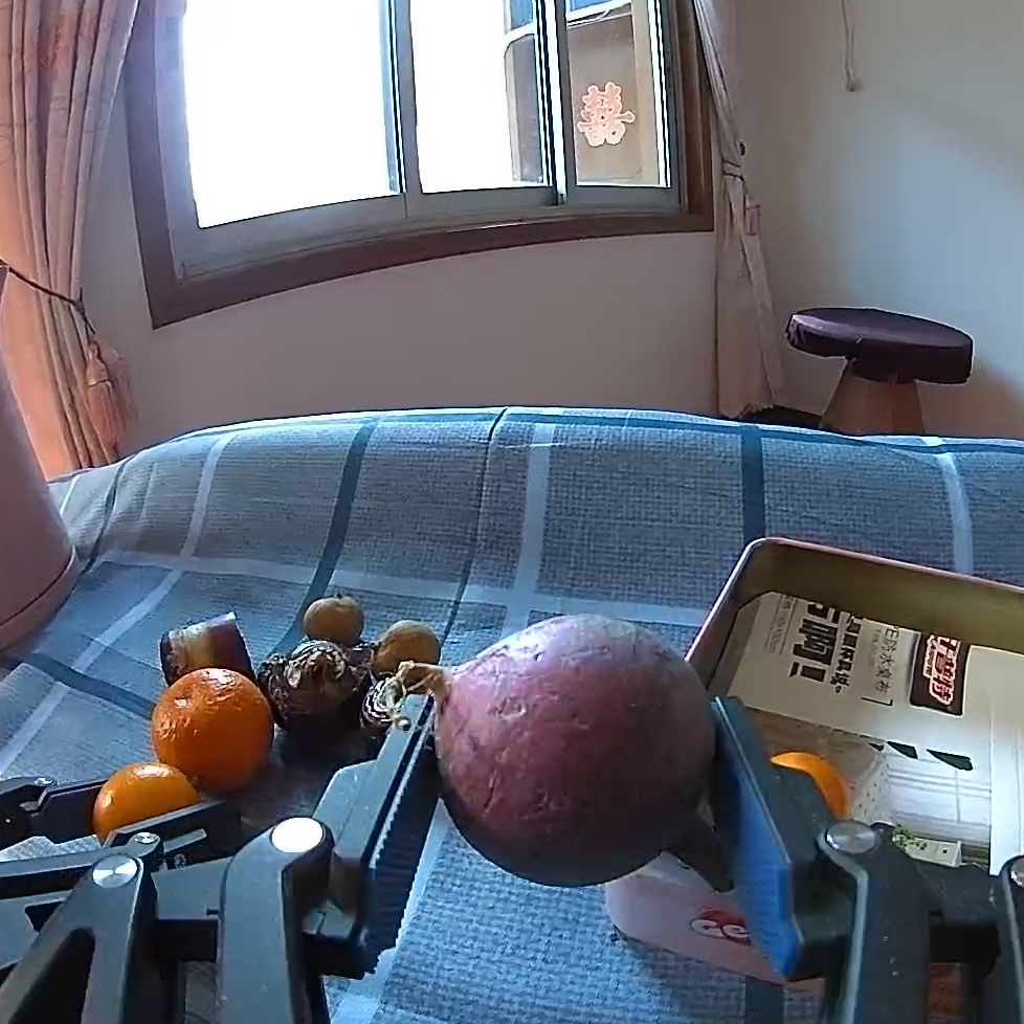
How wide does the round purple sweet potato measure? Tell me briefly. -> I'd put it at 4.3 cm.
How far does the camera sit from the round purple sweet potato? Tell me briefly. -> About 9.1 cm from the camera.
